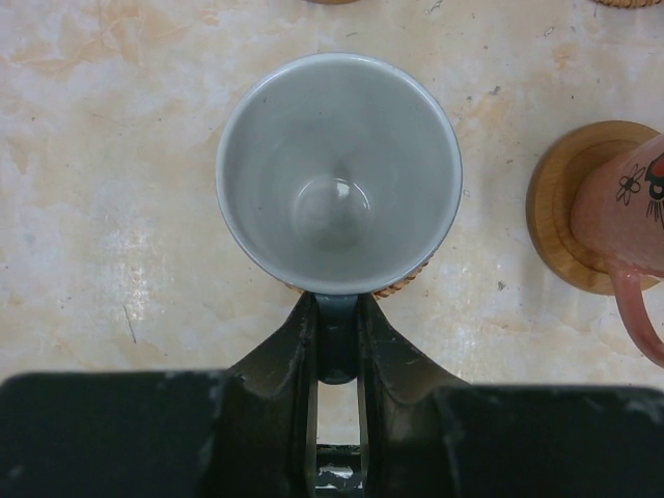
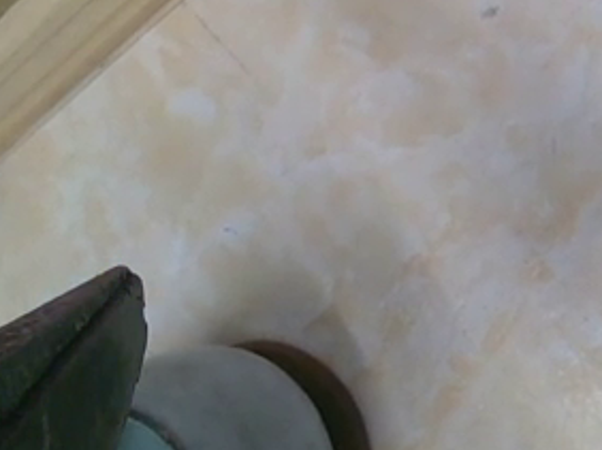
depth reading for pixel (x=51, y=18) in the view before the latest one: 20.1 centimetres
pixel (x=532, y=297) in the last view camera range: 29.7 centimetres
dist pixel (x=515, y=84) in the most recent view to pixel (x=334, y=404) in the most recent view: 14.1 centimetres
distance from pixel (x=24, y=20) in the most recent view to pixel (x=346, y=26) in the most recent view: 12.6 centimetres
